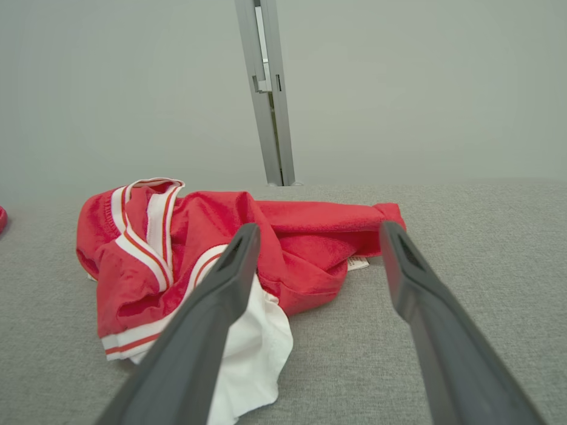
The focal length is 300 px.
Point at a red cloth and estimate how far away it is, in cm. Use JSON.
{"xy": [145, 265], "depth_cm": 23.4}
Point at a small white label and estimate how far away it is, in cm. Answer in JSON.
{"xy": [355, 262], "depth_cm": 29.0}
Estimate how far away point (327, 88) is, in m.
0.674
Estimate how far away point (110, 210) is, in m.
0.295
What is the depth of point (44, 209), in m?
0.469
